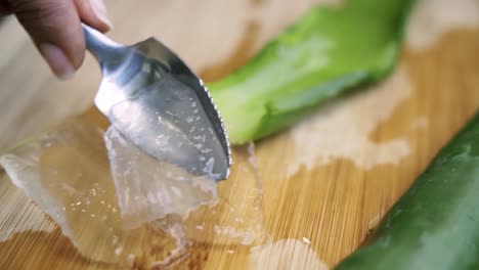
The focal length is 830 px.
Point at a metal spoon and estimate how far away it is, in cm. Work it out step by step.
Pixel: (161, 104)
Opposite edges: (83, 25), (226, 176)
Span in the image = sqrt((226 - 83)^2 + (176 - 25)^2) = 208 px
Real span: about 6.3 cm
Distance from the camera = focal length * real span / span in the image = 830 * 6.3 / 208 = 25.1 cm
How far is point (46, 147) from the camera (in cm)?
26.1
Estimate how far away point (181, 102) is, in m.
0.253
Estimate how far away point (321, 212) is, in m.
0.263
